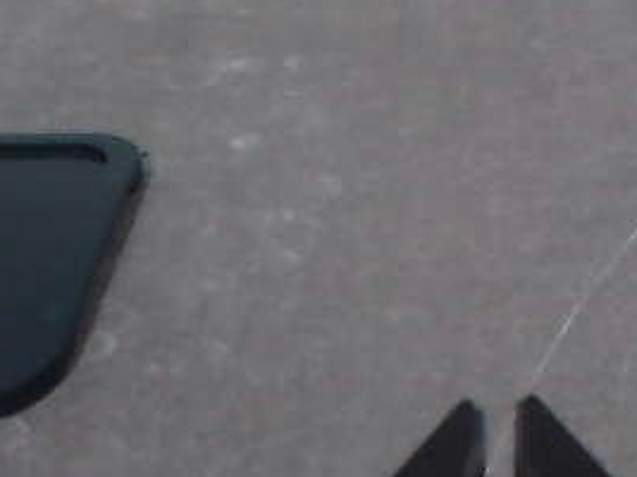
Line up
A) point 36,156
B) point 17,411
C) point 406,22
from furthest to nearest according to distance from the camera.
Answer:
point 406,22 > point 36,156 > point 17,411

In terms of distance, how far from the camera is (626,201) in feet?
1.389

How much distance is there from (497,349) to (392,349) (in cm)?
3.4

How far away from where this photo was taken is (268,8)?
600 mm

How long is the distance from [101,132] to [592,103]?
0.222 meters

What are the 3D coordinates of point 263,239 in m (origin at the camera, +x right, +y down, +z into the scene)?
(-0.020, 0.000, 0.410)

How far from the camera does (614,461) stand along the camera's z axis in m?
0.308

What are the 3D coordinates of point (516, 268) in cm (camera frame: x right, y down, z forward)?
(7.2, 1.1, 38.9)

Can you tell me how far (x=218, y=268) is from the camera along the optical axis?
0.396 m

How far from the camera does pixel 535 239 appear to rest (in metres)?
0.403

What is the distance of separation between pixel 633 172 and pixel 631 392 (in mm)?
139

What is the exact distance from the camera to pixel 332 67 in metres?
0.533

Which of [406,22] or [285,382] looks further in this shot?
[406,22]

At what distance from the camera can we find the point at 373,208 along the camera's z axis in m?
0.426

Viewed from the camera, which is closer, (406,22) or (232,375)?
(232,375)

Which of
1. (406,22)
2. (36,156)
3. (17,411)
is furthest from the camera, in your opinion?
(406,22)

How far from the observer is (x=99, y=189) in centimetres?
43.0

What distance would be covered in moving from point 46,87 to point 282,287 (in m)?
0.195

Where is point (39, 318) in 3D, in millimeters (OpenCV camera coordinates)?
(-87, 25, 366)

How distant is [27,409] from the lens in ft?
1.120

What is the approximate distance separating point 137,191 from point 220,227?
43 millimetres

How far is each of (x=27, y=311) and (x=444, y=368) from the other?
13.6 centimetres

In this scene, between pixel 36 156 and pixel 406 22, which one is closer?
pixel 36 156
